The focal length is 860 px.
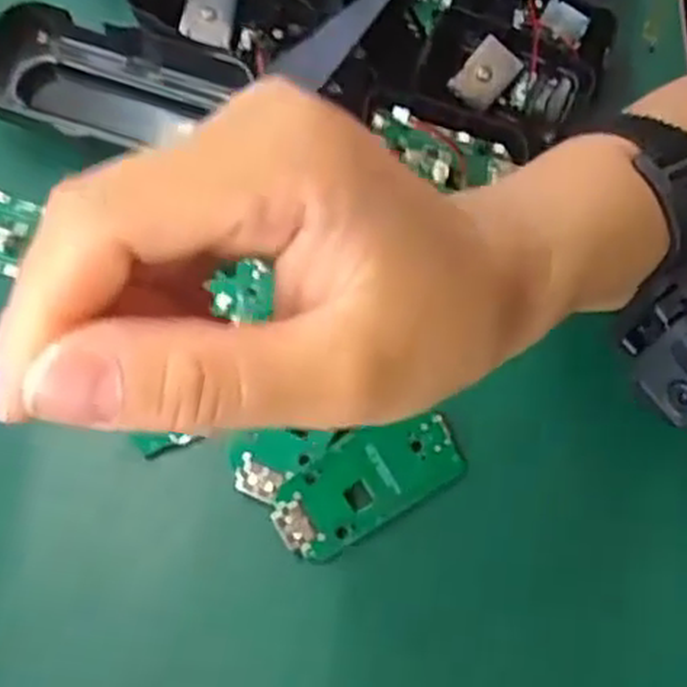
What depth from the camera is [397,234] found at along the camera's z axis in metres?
0.170

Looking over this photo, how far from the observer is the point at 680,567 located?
1.126 ft

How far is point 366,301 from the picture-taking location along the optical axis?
0.552 feet

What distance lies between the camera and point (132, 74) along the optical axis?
36.1cm

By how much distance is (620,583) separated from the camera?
1.146ft

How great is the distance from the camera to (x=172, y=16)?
13.36 inches

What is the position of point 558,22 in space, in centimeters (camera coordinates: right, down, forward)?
(9.1, -13.6, 33.9)

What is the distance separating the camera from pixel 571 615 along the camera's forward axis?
350 mm

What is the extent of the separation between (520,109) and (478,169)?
0.045 metres

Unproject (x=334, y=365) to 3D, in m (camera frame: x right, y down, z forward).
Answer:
(-0.001, 0.003, 0.167)

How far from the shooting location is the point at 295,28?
365mm

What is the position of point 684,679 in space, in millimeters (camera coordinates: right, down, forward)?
(135, 131, 334)

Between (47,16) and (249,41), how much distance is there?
0.262ft

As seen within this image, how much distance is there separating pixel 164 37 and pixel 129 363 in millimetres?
227

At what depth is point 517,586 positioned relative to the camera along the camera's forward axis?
356 millimetres
